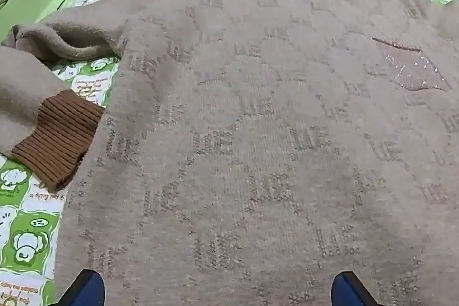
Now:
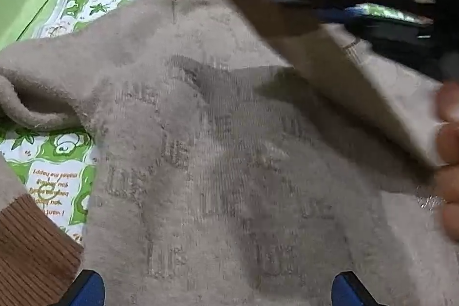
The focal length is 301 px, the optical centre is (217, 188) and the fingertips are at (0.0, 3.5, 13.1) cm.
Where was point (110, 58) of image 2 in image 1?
[130, 9]
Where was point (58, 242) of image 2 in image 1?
[92, 109]
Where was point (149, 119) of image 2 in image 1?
[159, 33]
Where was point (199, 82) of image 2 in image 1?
[197, 14]
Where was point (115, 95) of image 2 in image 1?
[133, 23]
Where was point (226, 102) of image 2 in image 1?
[220, 24]
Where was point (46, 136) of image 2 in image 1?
[84, 62]
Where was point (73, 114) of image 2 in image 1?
[104, 43]
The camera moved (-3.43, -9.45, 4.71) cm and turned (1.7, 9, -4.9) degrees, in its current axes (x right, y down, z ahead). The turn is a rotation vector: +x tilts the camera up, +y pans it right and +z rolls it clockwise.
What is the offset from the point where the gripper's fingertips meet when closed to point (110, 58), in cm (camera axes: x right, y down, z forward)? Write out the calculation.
Match in image 1: (130, 9)
Lens distortion: too large to triangulate
Depth by eye ≈ 23.1 cm
Right of the camera ≈ -9.2 cm
Down from the camera ≈ -11.3 cm
From the fingertips = (right, down, depth) - fingertips = (-9.2, -11.3, 23.1) - (0.0, 3.5, 13.1) = (-9.2, -14.8, 10.0) cm
Between the fingers? no
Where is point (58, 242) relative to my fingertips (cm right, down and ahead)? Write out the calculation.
Match in image 1: (92, 109)
Lens distortion: too large to triangulate
Depth by eye ≈ 15.0 cm
Right of the camera ≈ -8.9 cm
Down from the camera ≈ 3.0 cm
From the fingertips = (right, down, depth) - fingertips = (-8.9, 3.0, 15.0) - (0.0, 3.5, 13.1) = (-8.9, -0.5, 1.9) cm
Between the fingers? no
